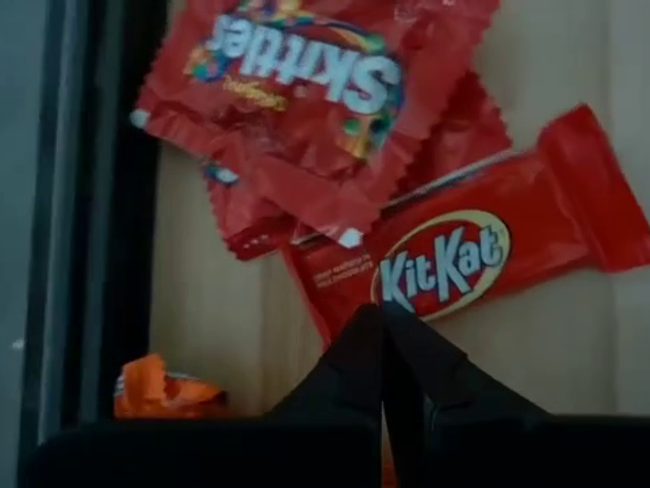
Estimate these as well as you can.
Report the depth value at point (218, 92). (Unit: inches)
Estimated at 4.3 inches.
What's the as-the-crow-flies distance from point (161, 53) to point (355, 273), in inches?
~3.1 inches
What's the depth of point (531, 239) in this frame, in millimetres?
Roughly 98 millimetres from the viewpoint.
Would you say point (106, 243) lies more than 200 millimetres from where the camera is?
Nope.
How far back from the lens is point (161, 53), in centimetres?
Roughly 11.9 centimetres from the viewpoint.
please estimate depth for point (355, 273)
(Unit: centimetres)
Estimated at 11.0 centimetres.
